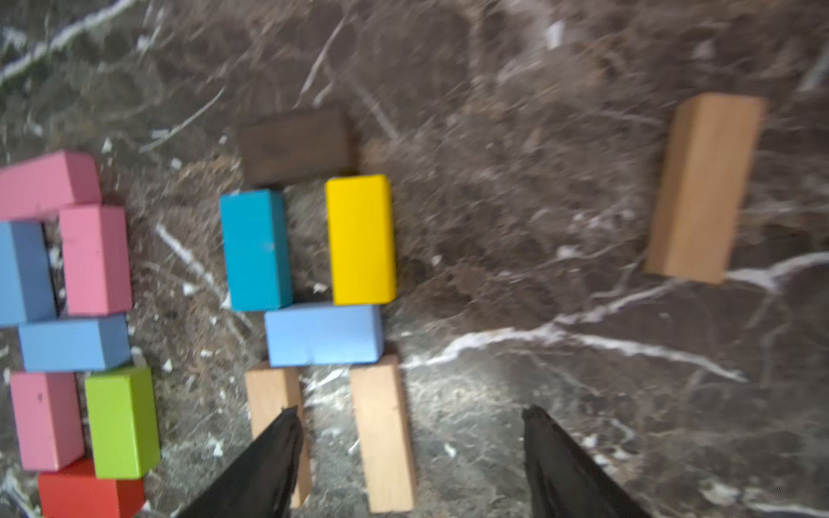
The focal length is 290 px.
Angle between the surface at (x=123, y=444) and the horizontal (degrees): 3 degrees
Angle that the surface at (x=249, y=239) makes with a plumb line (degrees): 88 degrees
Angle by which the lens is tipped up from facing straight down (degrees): 8 degrees
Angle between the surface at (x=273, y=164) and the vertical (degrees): 89 degrees
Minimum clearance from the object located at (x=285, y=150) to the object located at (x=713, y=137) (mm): 146 millimeters
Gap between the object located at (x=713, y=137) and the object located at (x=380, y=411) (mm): 127 millimeters
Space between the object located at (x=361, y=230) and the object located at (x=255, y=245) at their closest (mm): 30 millimeters
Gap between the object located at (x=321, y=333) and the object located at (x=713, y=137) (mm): 130 millimeters
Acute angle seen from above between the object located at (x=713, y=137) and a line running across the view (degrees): 80 degrees
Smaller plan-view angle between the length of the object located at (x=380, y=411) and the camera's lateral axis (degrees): 81 degrees
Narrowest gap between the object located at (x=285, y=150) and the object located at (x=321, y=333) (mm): 59 millimeters
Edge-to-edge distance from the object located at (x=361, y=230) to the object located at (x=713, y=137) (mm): 120 millimeters
